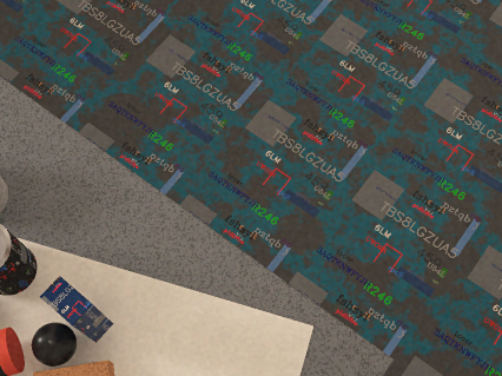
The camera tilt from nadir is 23°.
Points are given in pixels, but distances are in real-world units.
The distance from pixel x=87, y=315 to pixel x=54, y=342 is 7.7 cm.
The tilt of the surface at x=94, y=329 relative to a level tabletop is 90°.
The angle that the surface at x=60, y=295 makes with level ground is 0°.
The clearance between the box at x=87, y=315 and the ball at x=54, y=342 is 0.7 cm.
